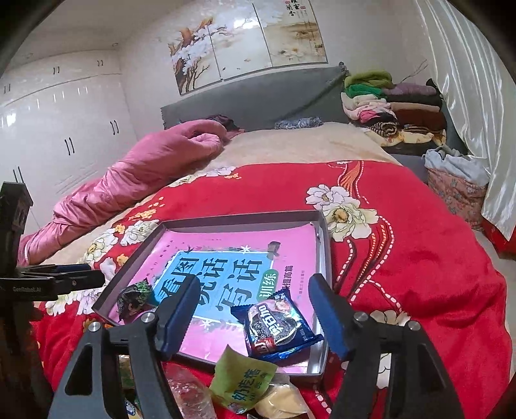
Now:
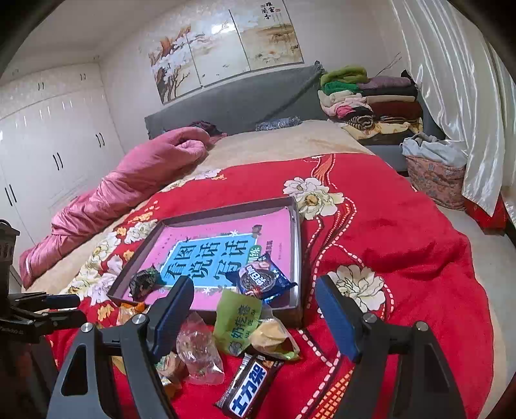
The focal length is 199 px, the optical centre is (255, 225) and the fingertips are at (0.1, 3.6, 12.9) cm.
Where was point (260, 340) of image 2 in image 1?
[270, 413]
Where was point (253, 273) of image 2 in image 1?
[267, 316]
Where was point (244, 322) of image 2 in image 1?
[250, 384]
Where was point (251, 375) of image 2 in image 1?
out of view
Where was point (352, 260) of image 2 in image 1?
[390, 304]
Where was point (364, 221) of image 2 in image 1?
[404, 252]
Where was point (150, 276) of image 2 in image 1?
[140, 294]
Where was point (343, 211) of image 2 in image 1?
[378, 235]
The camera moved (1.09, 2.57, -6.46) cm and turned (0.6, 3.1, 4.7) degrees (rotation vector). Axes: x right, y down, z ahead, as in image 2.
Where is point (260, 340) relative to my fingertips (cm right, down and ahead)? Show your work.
Same point in image 1: (270, 413)
Lens distortion: too large to triangulate
Depth ≈ 15.3 cm
Right of the camera ≈ 0.4 cm
Down from the camera ≈ 10.1 cm
From the fingertips = (right, down, depth) - fingertips = (0.4, 10.1, 15.3) - (0.1, 3.6, 12.9) = (0.3, 6.5, 2.4) cm
Would closing now pinch that exact spot? no
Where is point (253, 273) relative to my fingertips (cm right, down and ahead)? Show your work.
Same point in image 1: (267, 316)
Lens distortion: too large to triangulate
Depth ≈ 22.7 cm
Right of the camera = (x - centre x) · depth / focal length = (253 - 255) · 22.7 / 199 = -0.2 cm
Down from the camera = (y - centre y) · depth / focal length = (273 - 225) · 22.7 / 199 = 5.5 cm
From the fingertips = (right, down, depth) - fingertips = (-0.2, 5.5, 22.7) - (0.1, 3.6, 12.9) = (-0.3, 1.9, 9.8) cm
Would closing now pinch that exact spot? no
